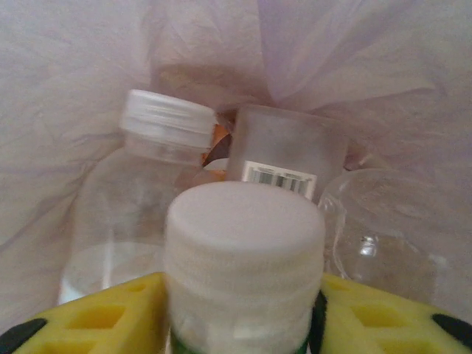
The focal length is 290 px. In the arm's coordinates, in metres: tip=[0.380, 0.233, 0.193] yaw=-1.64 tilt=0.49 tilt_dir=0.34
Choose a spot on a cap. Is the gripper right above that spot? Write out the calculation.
Cap: pixel (161, 118)
Spot straight below the gripper: (237, 287)
Error right in the picture ≈ -0.039 m
Error up in the picture ≈ 0.061 m
Picture right, in the arm's axes = (cos(yaw), sin(yaw)) = (cos(-1.64), sin(-1.64)) = (-0.069, -0.998)
Picture up, in the arm's axes = (-sin(yaw), cos(yaw)) = (0.998, -0.069)
Move = error right * picture right + error up * picture up = -0.039 * (-0.069, -0.998) + 0.061 * (0.998, -0.069) = (0.064, 0.035) m
Target = tip + move = (0.380, 0.233) + (0.064, 0.035) = (0.444, 0.268) m
Length of the move = sqrt(0.064^2 + 0.035^2) = 0.073 m
Lined up (within 0.02 m)? 0.073 >= 0.02, so no
